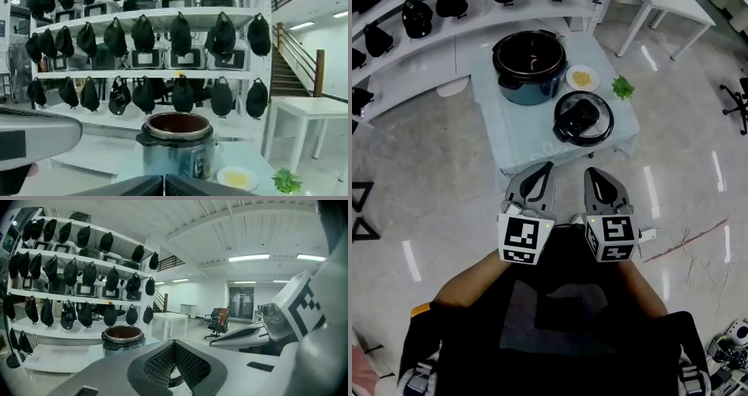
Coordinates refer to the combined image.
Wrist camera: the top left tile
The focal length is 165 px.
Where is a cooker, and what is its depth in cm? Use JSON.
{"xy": [176, 142], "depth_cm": 46.8}
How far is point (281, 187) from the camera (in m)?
0.41
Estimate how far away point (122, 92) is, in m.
1.19
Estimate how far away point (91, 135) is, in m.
2.06
